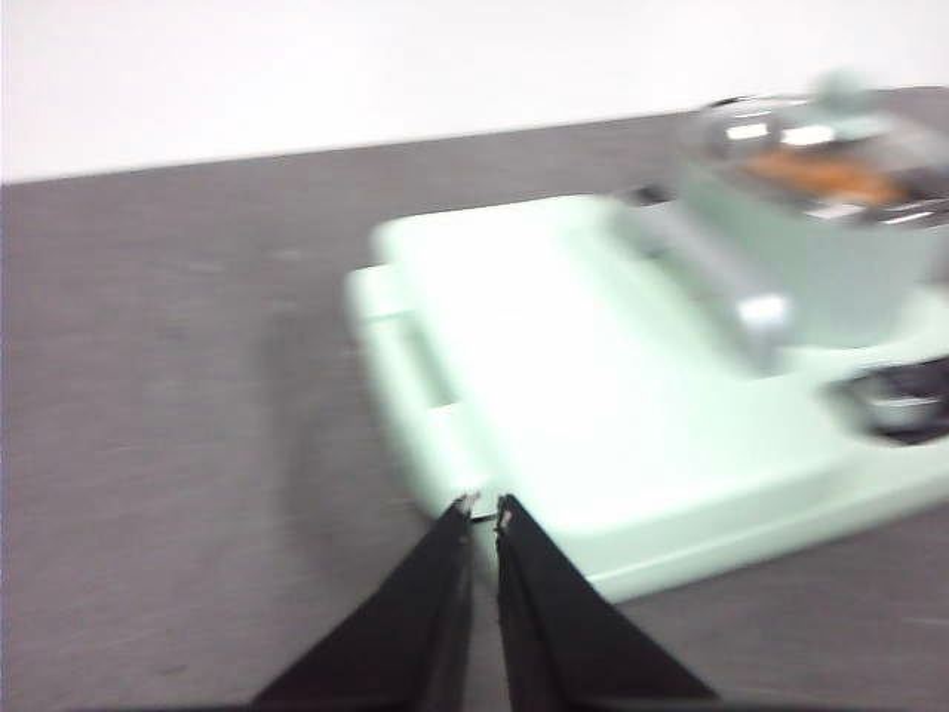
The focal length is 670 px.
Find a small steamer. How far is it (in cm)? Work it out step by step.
Pixel: (814, 251)
Endpoints: (637, 187), (754, 561)
Apparent size = √((754 − 637)² + (561 − 187)²) = 392 px
True size ≈ 20.6 cm
Distance from the camera = focal length × true size ÷ apparent size = 670 × 20.6 ÷ 392 = 35.2 cm
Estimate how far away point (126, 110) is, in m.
0.628
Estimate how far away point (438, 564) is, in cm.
9.4
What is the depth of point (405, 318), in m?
0.367
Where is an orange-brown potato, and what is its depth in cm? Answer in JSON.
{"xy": [829, 178], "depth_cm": 37.9}
